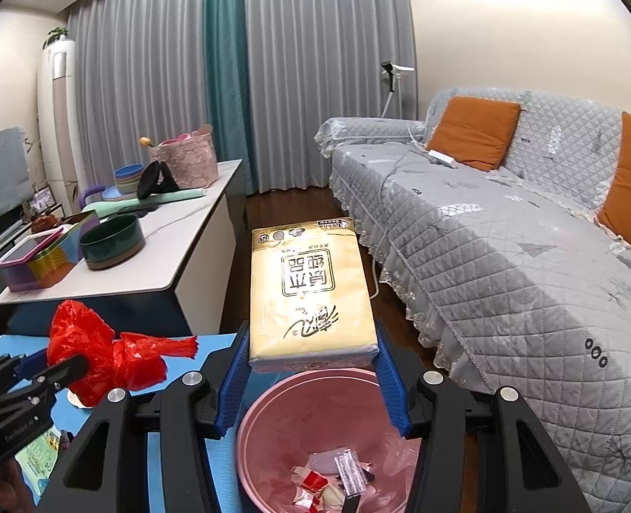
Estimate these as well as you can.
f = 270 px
**Question:** Please estimate how far the spot at (367, 405) lies from the spot at (304, 311). (in meters) Roughly is fine.
**Answer:** Approximately 0.35 meters

**Question:** Find the depth of the spot at (445, 201). (in meters) Roughly is fine.
**Answer:** Approximately 0.59 meters

**Question:** For this image, determine the depth of the spot at (463, 282). (in meters) Roughly is fine.
**Answer:** Approximately 0.48 meters

**Question:** Now determine: the spot at (304, 311) or the spot at (367, 405), which is farther from the camera?
**Answer:** The spot at (367, 405)

**Question:** From where this photo was taken, how far away is the spot at (209, 402)? (in meters) Roughly is fine.
**Answer:** Approximately 0.07 meters

